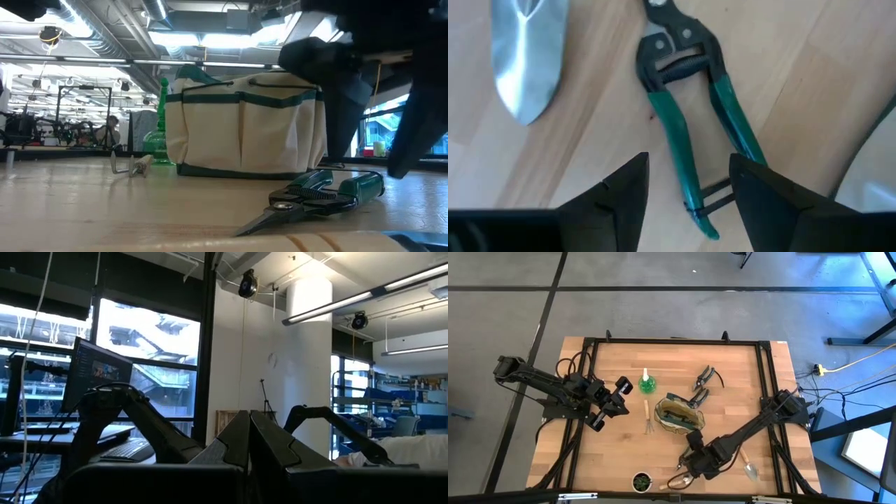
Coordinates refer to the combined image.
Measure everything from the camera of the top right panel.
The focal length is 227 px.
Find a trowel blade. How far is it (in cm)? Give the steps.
Position in the image: (525, 57)
Edge pixels: (492, 61), (562, 63)
Size in the image = sqrt((562 - 492)^2 + (63 - 61)^2) = 70 px
Real size ≈ 3.1 cm
Depth = focal length * real size / size in the image = 227 * 3.1 / 70 = 10.1 cm
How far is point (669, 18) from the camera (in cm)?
11.3
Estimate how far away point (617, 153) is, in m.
0.12
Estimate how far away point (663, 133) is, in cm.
12.7
